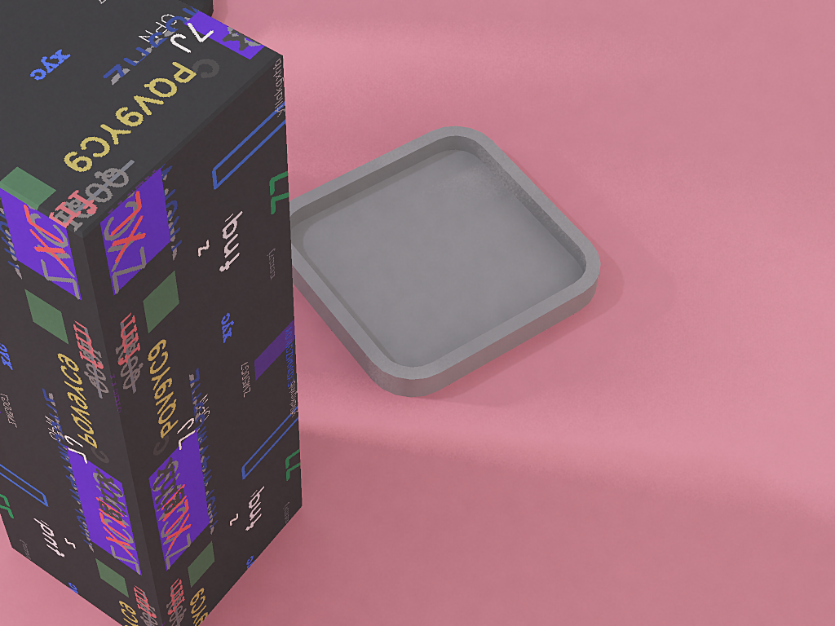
Question: What's the depth to the tray near column 437, row 260?
Answer: 59.4 cm

Question: camera to the point at column 794, row 272 distance pls
Answer: 60.1 cm

Question: is the point at column 461, row 177 further away than 35 cm from cam
(Y/N)
Answer: Y

Question: How far does the camera sit from the point at column 432, row 204?
Answer: 61.1 cm

Question: farther from camera: the point at column 146, row 421 or the point at column 707, row 99?
Answer: the point at column 707, row 99

